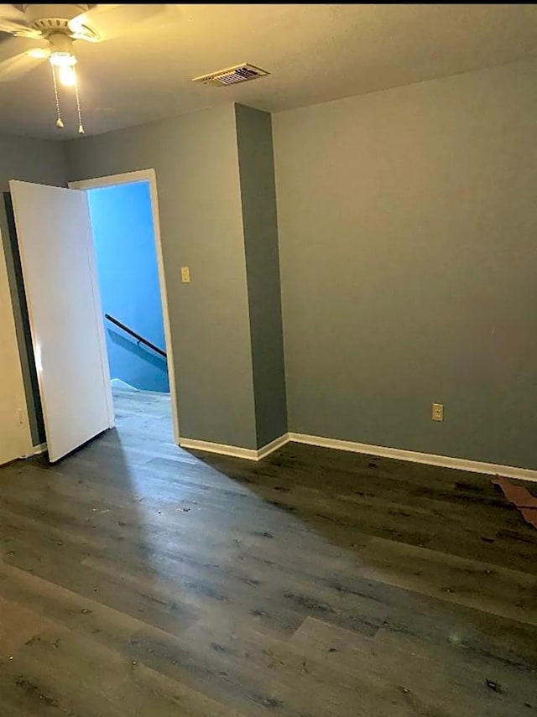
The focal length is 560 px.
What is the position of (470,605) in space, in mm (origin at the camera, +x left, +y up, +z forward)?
(-784, -959, 2193)

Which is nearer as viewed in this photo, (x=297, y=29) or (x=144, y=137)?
(x=297, y=29)

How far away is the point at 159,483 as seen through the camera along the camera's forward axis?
352 cm

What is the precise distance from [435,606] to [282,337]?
2.18 meters

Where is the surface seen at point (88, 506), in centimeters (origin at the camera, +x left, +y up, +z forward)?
(104, -86, 327)

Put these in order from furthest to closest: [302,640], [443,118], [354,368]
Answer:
[354,368] → [443,118] → [302,640]

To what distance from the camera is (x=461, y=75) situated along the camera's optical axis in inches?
119

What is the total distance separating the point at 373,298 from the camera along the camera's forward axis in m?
3.56

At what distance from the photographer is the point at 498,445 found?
10.8 ft

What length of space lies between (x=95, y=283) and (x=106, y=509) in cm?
192

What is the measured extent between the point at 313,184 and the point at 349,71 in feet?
2.80

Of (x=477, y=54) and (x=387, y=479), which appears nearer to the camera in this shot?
(x=477, y=54)

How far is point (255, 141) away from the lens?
3.58 metres

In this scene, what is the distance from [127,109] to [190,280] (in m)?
1.11

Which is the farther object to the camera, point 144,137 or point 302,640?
point 144,137

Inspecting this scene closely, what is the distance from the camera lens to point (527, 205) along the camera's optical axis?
2992mm

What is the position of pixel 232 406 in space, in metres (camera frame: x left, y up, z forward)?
(0.24, -0.32, 3.83)

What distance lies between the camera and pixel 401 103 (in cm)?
324

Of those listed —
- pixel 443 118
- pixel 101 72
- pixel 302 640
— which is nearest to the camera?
pixel 302 640

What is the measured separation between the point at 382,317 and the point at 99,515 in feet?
6.73

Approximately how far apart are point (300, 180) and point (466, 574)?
2.53 metres

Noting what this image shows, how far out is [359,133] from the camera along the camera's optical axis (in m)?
3.41

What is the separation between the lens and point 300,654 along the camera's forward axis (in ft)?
6.51
